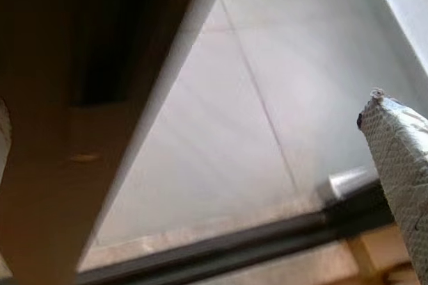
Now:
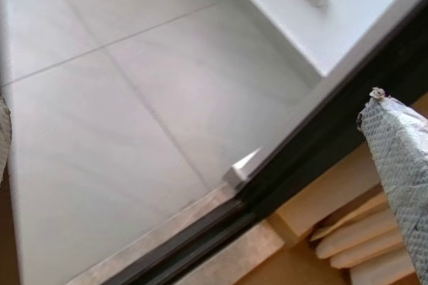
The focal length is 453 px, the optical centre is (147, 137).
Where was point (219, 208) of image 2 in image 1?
[303, 216]
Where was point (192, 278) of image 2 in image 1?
[258, 272]
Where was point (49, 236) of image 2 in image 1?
[136, 189]
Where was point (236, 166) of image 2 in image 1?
[333, 181]
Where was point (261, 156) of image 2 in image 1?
[361, 180]
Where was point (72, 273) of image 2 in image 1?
[147, 229]
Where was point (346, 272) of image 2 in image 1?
out of view
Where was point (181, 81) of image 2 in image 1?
[299, 82]
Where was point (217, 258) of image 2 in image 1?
[287, 262]
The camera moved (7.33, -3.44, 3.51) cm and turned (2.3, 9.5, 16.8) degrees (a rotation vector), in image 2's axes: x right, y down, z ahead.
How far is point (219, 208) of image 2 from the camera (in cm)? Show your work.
Match in image 1: (303, 216)
Lens distortion: small
Corrected for the turn = (303, 216) rotated by (-2.3, -9.5, -16.8) degrees = (242, 195)
Disparity in x = 242 - 219 = 23 px
Pixels from centre = 242 - 147 = 95 px
Depth = (focal length * move right - pixels from centre * move ahead) / disparity = (453 * 7.33 - 95 * 3.51) / 23 = (3320.49 - 333.45) / 23 = 2987.04 / 23 = 129.9 cm
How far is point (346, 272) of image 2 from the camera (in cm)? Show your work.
Match in image 1: out of view, so can't triangulate
Depth by eye ≈ 125.3 cm
